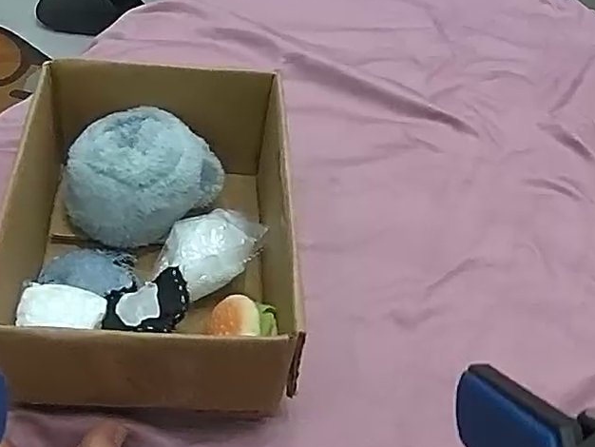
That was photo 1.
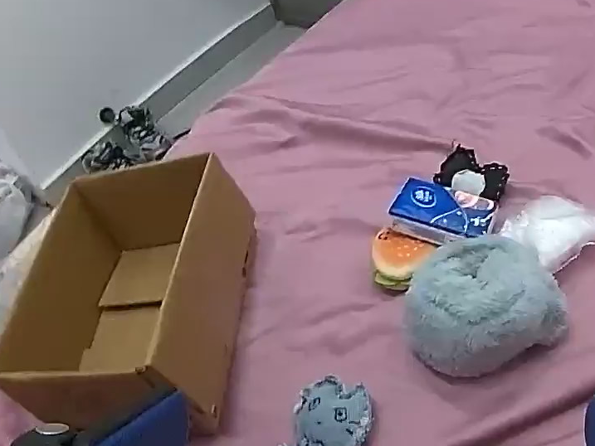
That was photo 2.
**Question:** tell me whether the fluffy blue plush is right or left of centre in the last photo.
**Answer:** right

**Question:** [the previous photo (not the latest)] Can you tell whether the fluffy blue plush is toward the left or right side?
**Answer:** left

